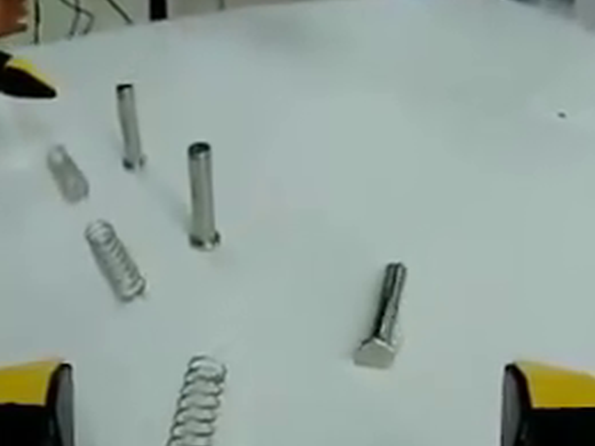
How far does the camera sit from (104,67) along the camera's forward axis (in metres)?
0.492

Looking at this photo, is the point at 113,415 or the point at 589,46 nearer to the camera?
the point at 113,415

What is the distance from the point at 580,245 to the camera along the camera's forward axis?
272mm

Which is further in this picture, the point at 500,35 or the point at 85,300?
the point at 500,35

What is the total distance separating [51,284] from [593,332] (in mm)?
282

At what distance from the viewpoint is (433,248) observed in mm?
269

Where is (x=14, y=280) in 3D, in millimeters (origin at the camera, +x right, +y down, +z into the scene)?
(-151, 35, 229)

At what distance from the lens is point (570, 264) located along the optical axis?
10.18 inches

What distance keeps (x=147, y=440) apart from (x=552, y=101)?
49.7 centimetres

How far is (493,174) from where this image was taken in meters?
0.338

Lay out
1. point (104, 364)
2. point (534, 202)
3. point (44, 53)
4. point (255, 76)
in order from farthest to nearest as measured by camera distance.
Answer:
1. point (44, 53)
2. point (255, 76)
3. point (534, 202)
4. point (104, 364)

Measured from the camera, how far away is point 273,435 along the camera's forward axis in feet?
0.574

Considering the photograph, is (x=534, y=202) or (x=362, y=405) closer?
(x=362, y=405)

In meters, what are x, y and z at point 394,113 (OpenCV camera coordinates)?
(0.087, -0.096, 0.417)

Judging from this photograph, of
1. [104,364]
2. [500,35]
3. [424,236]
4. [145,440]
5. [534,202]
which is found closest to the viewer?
[145,440]

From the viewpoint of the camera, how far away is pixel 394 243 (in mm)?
272

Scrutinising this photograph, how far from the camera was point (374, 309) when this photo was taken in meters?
0.231

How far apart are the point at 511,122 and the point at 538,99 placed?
0.297ft

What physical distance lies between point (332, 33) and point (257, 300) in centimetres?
48.8

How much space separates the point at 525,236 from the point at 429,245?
6.8 centimetres

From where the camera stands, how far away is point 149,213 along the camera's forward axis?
0.930 feet

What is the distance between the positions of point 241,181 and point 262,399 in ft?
0.536

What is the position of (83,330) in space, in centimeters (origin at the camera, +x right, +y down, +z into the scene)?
(-9.9, 5.3, 20.9)
